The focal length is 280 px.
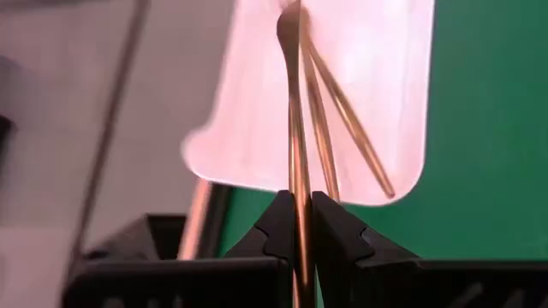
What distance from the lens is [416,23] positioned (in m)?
0.23

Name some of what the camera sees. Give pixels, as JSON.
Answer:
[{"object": "copper utensil", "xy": [294, 128]}]

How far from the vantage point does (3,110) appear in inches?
80.87

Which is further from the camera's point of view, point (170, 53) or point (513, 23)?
point (170, 53)

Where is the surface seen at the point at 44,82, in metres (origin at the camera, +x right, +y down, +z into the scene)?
(-1.652, -0.528, 1.949)

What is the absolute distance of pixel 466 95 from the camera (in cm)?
20.8

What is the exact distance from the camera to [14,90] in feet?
6.78

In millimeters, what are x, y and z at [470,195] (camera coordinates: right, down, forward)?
(137, 27, 194)

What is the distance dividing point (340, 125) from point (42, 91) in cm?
244.5

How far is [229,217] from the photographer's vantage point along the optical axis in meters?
0.25

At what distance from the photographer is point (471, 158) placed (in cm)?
19.8

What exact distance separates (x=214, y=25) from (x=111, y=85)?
750 mm

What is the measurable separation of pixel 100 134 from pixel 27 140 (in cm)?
70.8

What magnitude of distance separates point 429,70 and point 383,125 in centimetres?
5.9

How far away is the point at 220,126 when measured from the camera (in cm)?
21.5

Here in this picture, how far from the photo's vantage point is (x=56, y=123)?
179.3cm

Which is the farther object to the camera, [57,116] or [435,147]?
[57,116]

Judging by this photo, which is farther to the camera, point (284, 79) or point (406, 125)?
point (284, 79)
